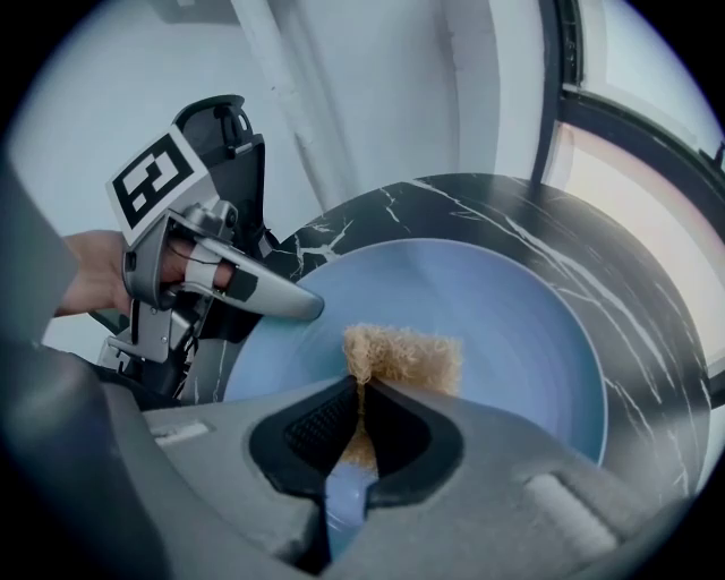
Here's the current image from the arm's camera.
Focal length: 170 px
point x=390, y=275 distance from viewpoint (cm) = 15
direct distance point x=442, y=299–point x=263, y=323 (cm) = 15
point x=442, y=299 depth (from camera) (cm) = 13
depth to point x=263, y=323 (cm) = 13
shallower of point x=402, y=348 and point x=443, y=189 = point x=402, y=348
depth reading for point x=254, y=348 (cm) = 12
